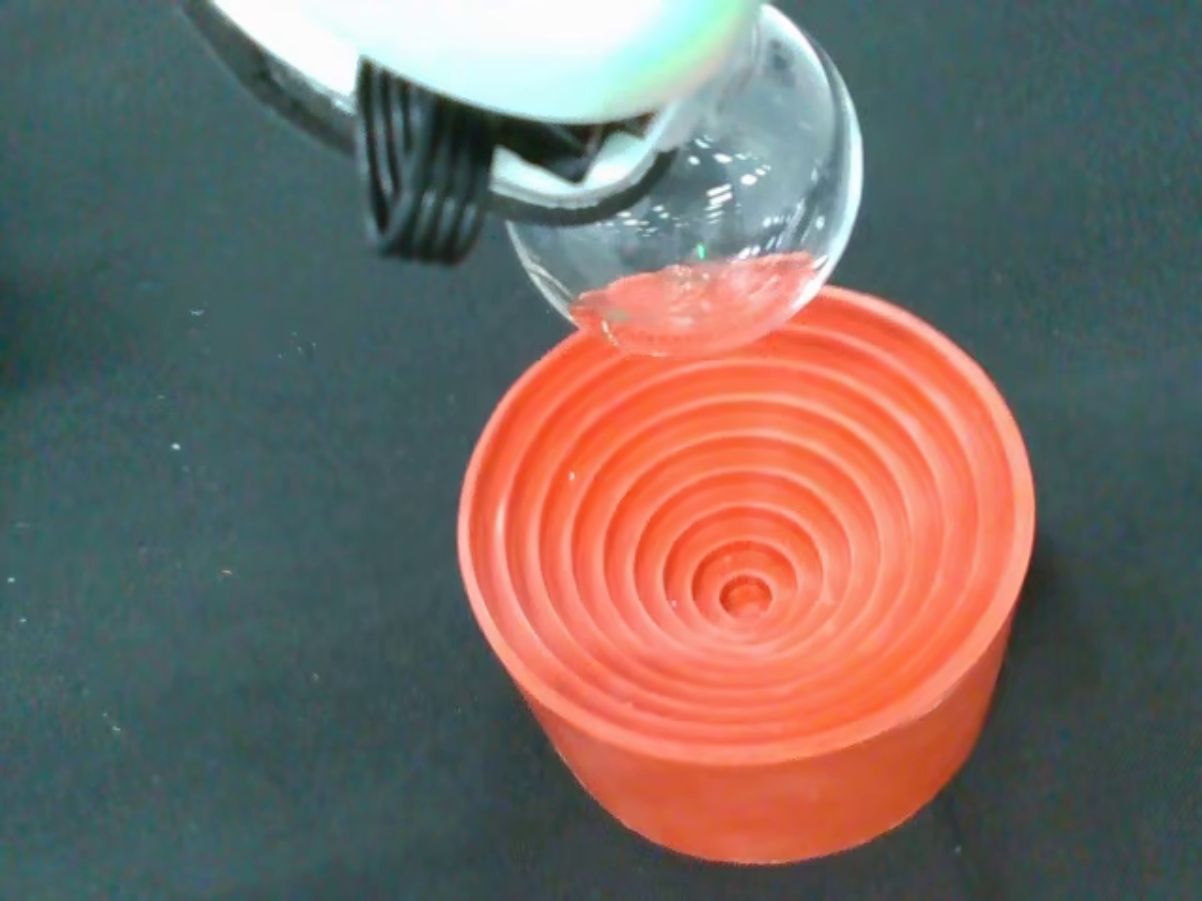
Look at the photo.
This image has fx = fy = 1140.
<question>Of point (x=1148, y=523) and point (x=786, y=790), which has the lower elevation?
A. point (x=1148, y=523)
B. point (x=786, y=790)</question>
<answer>A. point (x=1148, y=523)</answer>
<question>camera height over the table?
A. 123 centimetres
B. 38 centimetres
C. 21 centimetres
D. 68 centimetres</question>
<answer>C. 21 centimetres</answer>
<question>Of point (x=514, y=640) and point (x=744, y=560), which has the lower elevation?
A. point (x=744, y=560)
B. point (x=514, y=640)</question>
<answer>A. point (x=744, y=560)</answer>
